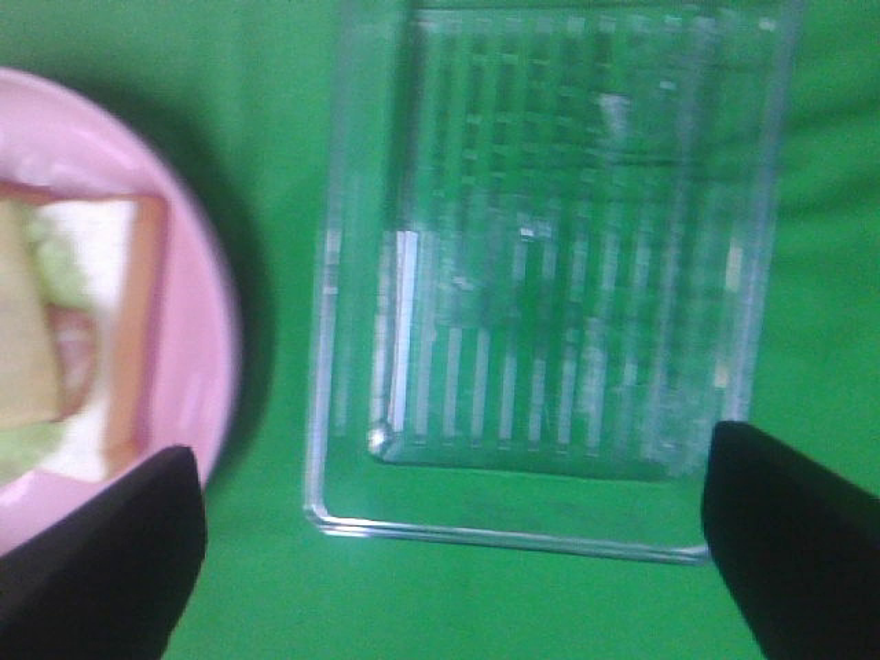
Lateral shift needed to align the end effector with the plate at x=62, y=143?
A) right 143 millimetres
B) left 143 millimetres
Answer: B
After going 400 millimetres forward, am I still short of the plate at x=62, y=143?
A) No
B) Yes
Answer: A
